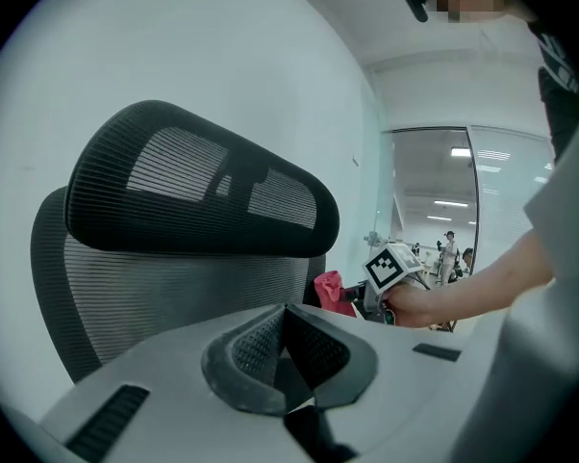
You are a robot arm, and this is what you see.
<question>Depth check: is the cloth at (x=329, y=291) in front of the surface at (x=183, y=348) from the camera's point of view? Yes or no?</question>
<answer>No.</answer>
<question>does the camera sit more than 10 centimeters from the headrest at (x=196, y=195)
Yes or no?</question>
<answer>Yes.</answer>
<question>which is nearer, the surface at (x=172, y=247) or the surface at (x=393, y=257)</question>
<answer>The surface at (x=172, y=247).</answer>
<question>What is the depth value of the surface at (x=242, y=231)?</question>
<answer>19.5 centimeters.</answer>
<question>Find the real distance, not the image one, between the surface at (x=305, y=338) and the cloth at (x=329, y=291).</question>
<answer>25.3 centimeters.</answer>
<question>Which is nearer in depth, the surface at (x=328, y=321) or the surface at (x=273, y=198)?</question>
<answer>The surface at (x=328, y=321).</answer>
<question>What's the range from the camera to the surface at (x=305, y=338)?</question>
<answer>7.9 centimeters.</answer>
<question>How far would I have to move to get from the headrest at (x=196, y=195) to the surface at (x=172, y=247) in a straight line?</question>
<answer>6.7 centimeters.</answer>
